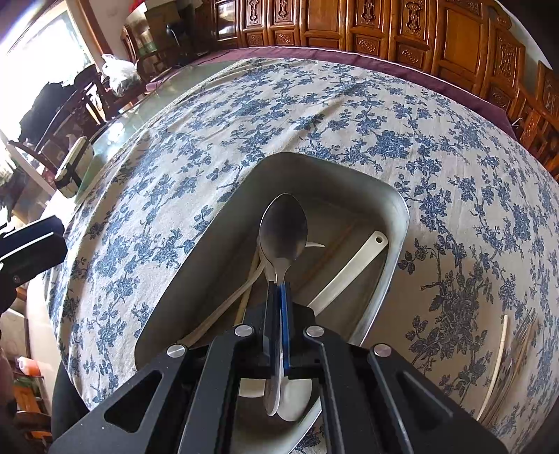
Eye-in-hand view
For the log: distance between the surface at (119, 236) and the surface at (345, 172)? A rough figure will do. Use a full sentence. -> Measured in 3D, the distance from the surface at (119, 236) to the surface at (345, 172) is 28 centimetres.
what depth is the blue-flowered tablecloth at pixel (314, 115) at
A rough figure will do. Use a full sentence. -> Relative to the camera, the blue-flowered tablecloth at pixel (314, 115) sits at a depth of 27 centimetres.
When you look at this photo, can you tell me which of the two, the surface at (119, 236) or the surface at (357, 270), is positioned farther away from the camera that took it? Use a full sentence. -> Seen from the camera, of the surface at (119, 236) and the surface at (357, 270) the further one is the surface at (119, 236).
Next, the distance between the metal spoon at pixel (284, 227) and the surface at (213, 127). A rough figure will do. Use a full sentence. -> In the real scene, the metal spoon at pixel (284, 227) and the surface at (213, 127) are separated by 26 centimetres, point to point.
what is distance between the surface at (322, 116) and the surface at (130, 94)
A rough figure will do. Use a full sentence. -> distance from the surface at (322, 116) to the surface at (130, 94) is roughly 166 centimetres
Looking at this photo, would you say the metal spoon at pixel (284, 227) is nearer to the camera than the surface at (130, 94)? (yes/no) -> yes
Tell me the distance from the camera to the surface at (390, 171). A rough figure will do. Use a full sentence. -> The image puts the surface at (390, 171) at a depth of 21 centimetres.
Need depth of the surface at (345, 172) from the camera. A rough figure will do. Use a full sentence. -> In this image, the depth of the surface at (345, 172) is roughly 15 centimetres.
